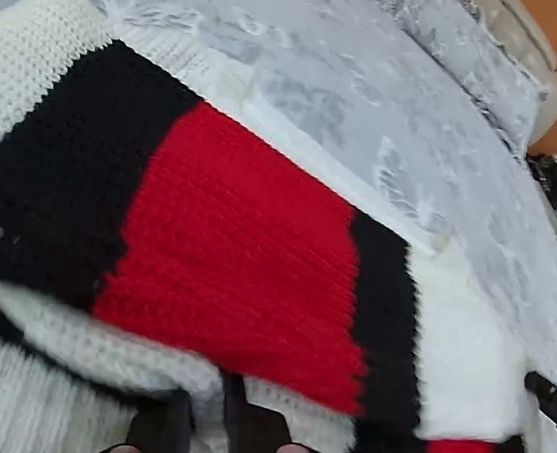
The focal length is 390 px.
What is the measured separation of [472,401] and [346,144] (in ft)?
0.665

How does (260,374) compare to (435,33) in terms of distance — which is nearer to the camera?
(260,374)

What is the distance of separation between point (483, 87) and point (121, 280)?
131.3 cm

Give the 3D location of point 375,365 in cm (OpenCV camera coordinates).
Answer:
(4.2, 5.6, 15.3)

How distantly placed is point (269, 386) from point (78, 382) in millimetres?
62

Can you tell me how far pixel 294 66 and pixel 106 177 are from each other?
0.842 feet

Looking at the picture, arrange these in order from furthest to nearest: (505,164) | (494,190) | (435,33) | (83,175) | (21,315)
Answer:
1. (435,33)
2. (505,164)
3. (494,190)
4. (83,175)
5. (21,315)

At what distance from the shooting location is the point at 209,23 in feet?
0.950

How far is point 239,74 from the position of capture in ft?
0.827

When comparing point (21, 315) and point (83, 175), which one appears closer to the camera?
point (21, 315)

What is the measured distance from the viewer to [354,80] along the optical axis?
1.358ft

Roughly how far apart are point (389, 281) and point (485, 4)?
1.612m

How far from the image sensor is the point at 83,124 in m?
0.127

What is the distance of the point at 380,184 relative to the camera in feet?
0.982

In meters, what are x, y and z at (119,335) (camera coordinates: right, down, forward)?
(-0.044, 0.030, 0.100)

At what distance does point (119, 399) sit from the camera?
103 millimetres

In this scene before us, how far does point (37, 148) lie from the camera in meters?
0.111

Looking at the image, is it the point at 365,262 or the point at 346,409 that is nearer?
the point at 346,409

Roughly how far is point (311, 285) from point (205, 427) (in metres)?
0.069

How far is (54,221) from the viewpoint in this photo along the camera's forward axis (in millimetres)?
100

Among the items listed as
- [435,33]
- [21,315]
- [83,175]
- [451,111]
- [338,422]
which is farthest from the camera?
[435,33]

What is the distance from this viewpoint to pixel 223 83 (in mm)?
239

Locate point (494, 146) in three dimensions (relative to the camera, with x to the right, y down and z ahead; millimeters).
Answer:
(583, -226, 925)
